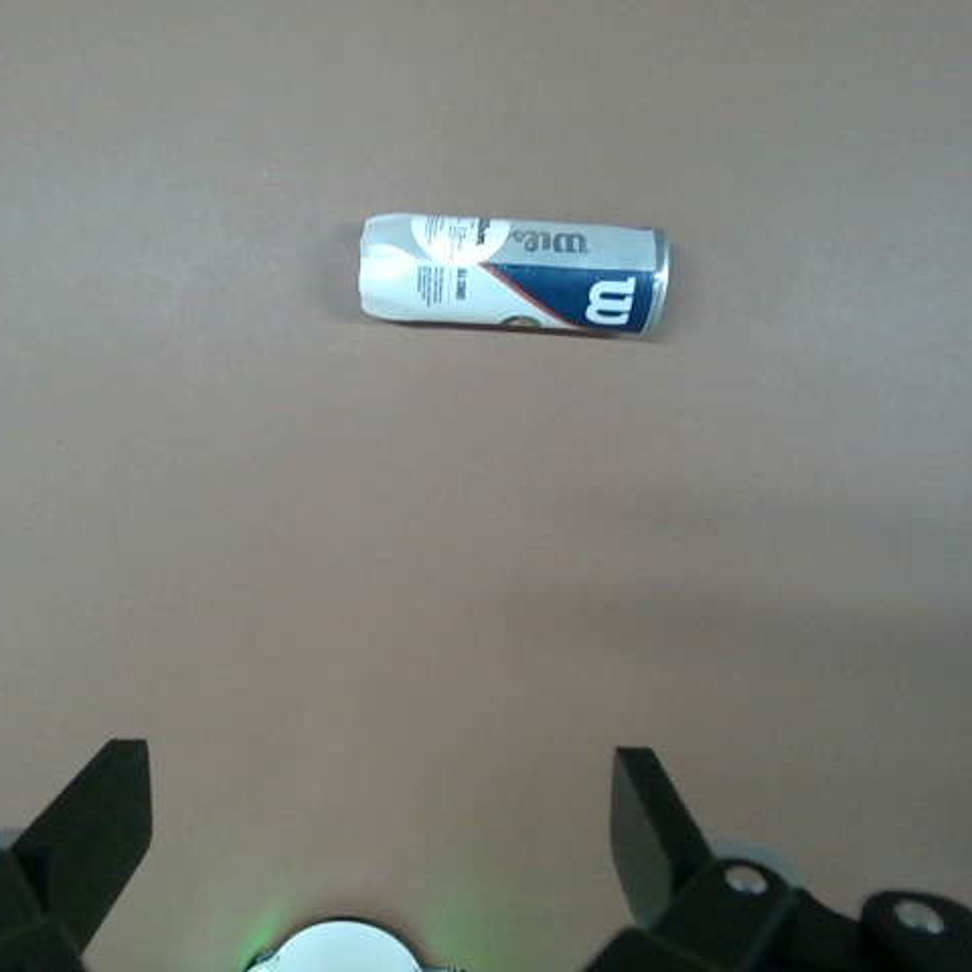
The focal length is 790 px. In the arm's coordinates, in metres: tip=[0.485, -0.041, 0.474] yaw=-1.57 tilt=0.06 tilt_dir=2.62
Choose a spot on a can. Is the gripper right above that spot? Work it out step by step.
Can: pixel (480, 272)
Where the gripper would land: (436, 490)
Error right in the picture: about 0.035 m
Error up in the picture: about 0.163 m
Picture right, in the arm's axes = (cos(yaw), sin(yaw)) = (cos(-1.57), sin(-1.57)) = (0.001, -1.000)
Picture up, in the arm's axes = (-sin(yaw), cos(yaw)) = (1.000, 0.001)
Move = error right * picture right + error up * picture up = 0.035 * (0.001, -1.000) + 0.163 * (1.000, 0.001) = (0.163, -0.035) m
Goal = tip + move = (0.485, -0.041) + (0.163, -0.035) = (0.648, -0.076) m
Distance to move = sqrt(0.163^2 + (-0.035)^2) = 0.167 m
Lined up (within 0.02 m)? 0.167 >= 0.02, so no
